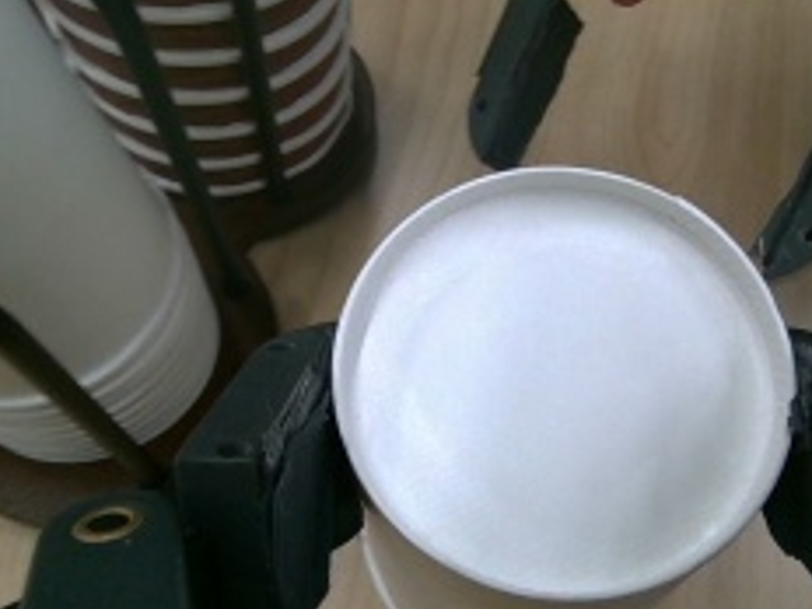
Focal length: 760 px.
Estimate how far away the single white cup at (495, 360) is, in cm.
8.7
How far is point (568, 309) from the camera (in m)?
0.09
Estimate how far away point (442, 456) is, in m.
0.08
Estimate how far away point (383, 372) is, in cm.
8.8
